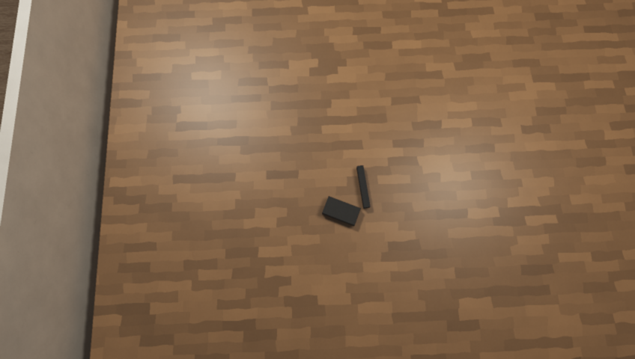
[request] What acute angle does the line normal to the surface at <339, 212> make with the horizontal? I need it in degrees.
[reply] 90°
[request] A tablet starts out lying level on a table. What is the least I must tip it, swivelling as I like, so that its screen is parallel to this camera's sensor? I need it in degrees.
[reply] 13°
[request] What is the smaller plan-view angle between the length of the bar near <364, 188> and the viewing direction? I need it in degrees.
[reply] 9°
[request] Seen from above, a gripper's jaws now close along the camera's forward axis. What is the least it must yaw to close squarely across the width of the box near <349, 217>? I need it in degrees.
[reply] 21°
